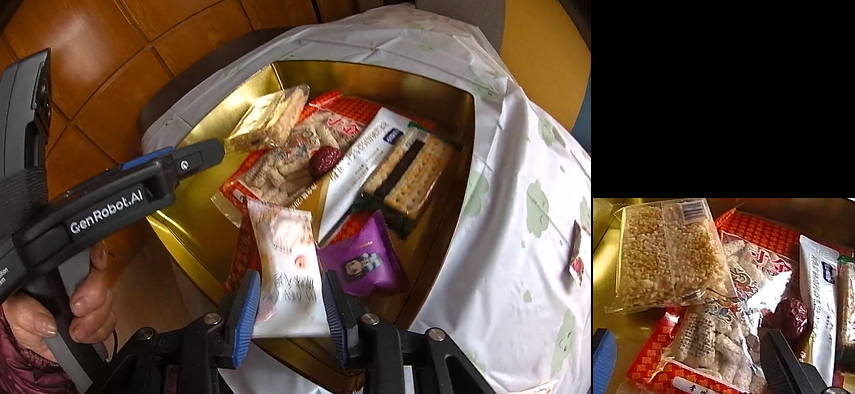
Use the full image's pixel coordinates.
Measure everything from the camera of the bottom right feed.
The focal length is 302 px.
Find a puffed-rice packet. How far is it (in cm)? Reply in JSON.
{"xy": [669, 255], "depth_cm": 21.0}
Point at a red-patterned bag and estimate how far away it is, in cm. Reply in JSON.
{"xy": [718, 333], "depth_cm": 19.6}
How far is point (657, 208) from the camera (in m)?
0.25
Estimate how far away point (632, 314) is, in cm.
21.2
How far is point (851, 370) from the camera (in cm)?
19.3
